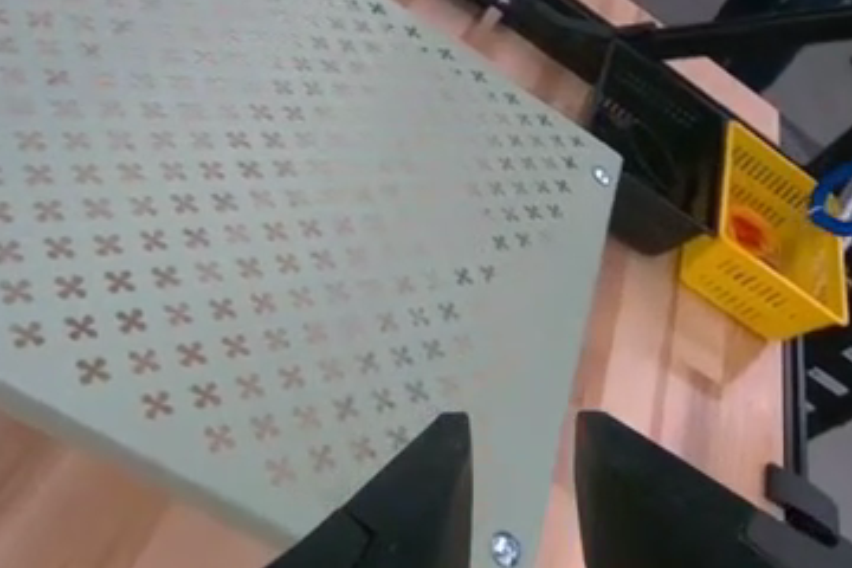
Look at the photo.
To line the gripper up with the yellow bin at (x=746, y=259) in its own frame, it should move 18 cm right and 9 cm down.
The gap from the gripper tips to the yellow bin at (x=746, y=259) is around 44 cm.
